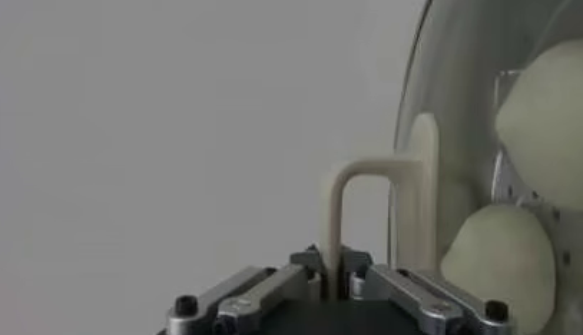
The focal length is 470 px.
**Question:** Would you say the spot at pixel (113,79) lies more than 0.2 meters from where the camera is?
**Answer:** Yes

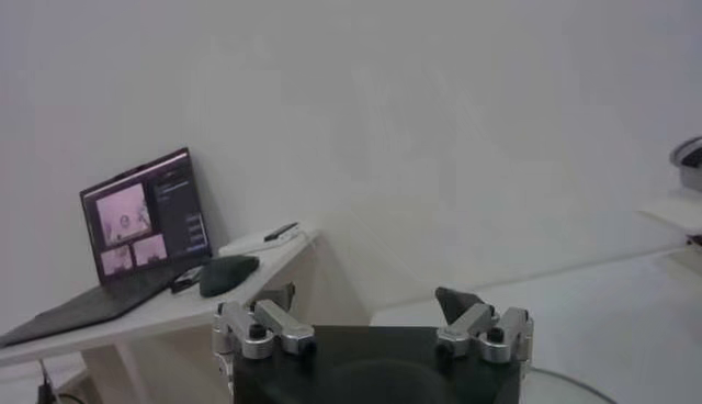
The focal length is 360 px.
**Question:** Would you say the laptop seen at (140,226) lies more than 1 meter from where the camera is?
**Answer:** No

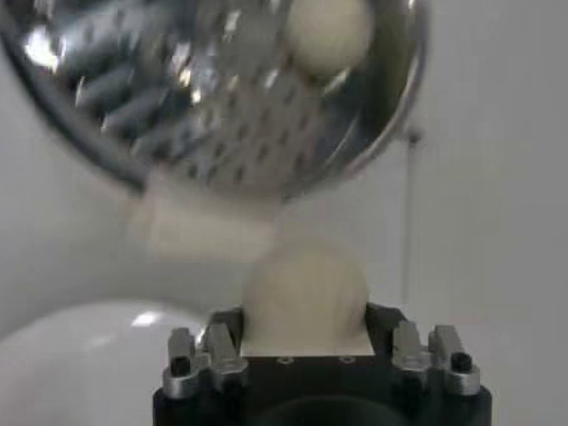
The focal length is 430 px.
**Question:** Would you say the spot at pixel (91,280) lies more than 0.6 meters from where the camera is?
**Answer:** No

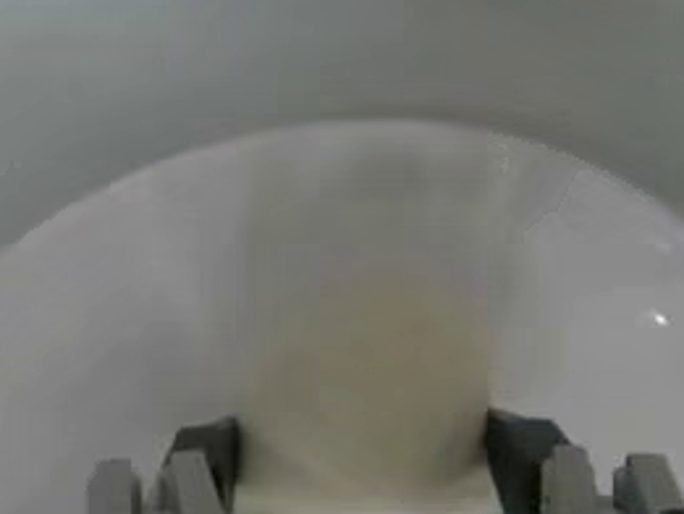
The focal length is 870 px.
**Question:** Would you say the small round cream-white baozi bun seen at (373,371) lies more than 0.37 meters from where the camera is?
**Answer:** No

